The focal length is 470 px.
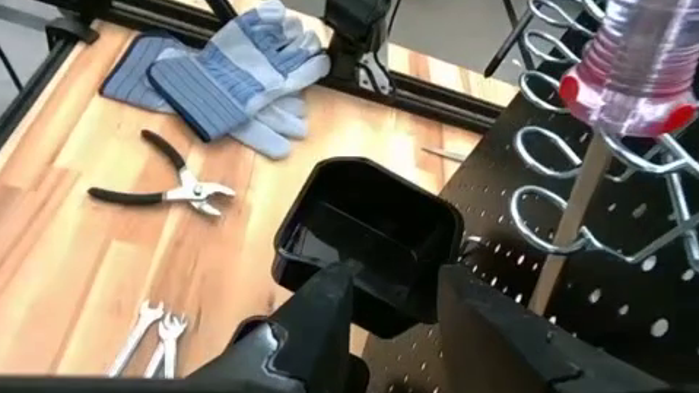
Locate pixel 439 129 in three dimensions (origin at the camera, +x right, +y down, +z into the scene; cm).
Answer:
(15.0, -11.1, 78.2)

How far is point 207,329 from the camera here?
461 millimetres

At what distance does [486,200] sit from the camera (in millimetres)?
334

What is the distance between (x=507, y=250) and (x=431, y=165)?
1.536ft

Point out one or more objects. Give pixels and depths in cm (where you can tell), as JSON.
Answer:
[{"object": "red-handled screwdriver", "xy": [653, 24], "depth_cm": 10.0}, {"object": "silver ring", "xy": [568, 154]}]

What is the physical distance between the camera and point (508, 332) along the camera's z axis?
7.0 cm

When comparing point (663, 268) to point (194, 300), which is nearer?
point (663, 268)

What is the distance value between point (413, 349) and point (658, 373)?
0.21m

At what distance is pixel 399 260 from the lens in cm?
36.8

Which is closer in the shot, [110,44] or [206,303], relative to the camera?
[206,303]

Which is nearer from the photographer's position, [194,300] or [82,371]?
[82,371]

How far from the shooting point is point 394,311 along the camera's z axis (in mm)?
289

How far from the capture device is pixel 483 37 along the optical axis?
2.67 m

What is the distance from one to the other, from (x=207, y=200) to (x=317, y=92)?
27.4cm

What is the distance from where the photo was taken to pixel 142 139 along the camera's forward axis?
0.57 metres

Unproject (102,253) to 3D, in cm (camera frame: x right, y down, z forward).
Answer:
(-24.8, 5.7, 47.1)

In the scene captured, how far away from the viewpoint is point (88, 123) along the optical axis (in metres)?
0.56

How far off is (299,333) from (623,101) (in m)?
0.09
